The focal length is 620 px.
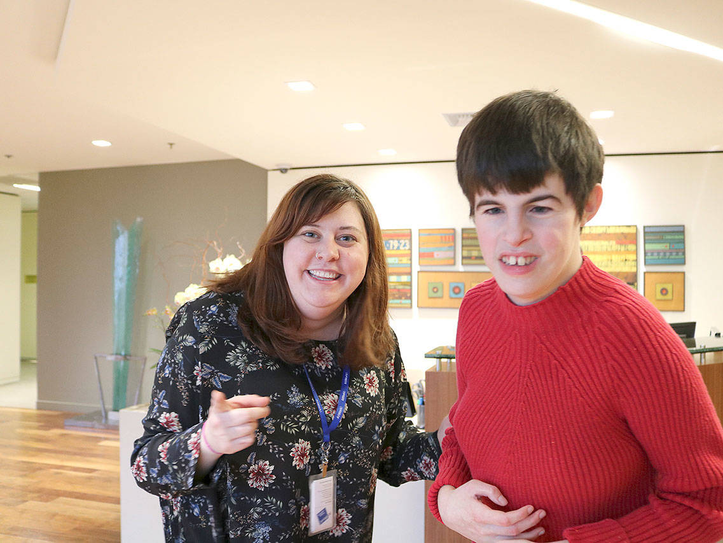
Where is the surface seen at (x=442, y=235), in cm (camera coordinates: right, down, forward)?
(91, -40, 695)

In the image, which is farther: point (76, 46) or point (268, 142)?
point (268, 142)

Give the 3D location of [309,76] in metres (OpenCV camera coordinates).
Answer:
(-0.34, -1.26, 4.05)

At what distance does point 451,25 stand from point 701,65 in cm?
165

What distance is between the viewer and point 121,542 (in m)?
4.01

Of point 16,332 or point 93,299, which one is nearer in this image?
point 93,299

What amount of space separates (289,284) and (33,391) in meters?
10.0

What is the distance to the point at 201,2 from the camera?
9.83 feet

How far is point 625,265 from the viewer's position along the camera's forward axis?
20.9ft

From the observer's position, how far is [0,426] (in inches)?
298

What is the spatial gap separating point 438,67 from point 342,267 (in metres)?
2.68

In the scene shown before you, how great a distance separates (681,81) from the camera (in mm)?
3975

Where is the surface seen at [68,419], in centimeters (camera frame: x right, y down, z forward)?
(-366, 185, 789)

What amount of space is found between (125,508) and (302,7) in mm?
2918

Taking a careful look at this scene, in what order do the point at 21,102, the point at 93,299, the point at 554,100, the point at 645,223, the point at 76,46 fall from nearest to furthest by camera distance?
1. the point at 554,100
2. the point at 76,46
3. the point at 21,102
4. the point at 645,223
5. the point at 93,299

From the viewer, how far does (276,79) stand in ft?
13.5

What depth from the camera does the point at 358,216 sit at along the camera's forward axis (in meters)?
1.55

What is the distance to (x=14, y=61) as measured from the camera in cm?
419

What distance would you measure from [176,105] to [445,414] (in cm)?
340

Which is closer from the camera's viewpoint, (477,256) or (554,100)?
(554,100)

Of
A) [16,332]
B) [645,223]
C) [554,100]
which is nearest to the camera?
[554,100]

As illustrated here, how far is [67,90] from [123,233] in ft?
10.7

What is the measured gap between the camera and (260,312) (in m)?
1.51
